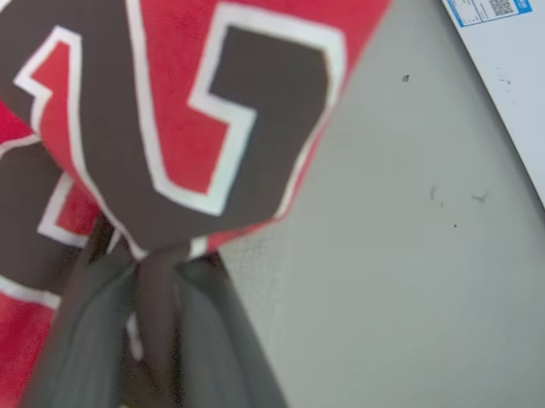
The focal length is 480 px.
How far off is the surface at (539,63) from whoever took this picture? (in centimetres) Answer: The depth is 75.4 cm.
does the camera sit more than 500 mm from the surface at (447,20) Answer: Yep.
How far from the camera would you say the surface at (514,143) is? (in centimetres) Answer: About 90.6 cm from the camera.
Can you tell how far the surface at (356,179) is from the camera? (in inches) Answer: 31.2 in or so.
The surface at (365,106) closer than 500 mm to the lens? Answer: Nope.
